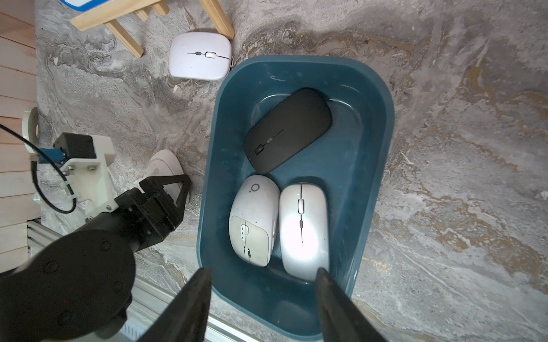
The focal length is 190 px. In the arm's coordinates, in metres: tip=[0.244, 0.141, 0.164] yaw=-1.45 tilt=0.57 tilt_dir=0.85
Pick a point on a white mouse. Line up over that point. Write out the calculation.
White mouse: at (254, 211)
Going straight down, the gripper lands at: (310, 211)
Error right in the picture: about -0.064 m
Error up in the picture: about -0.003 m
Picture right, in the arm's axes = (cos(yaw), sin(yaw)) = (cos(-1.45), sin(-1.45)) = (0.121, -0.993)
Picture up, in the arm's axes = (-sin(yaw), cos(yaw)) = (0.993, 0.121)
Move = error right * picture right + error up * picture up = -0.064 * (0.121, -0.993) + (-0.003) * (0.993, 0.121) = (-0.011, 0.063) m
Goal = tip + move = (0.244, 0.141) + (-0.011, 0.063) = (0.233, 0.204) m
Length of the move = sqrt((-0.011)^2 + 0.063^2) = 0.064 m
Lined up before the move (within 0.02 m)? 0.064 >= 0.02, so no
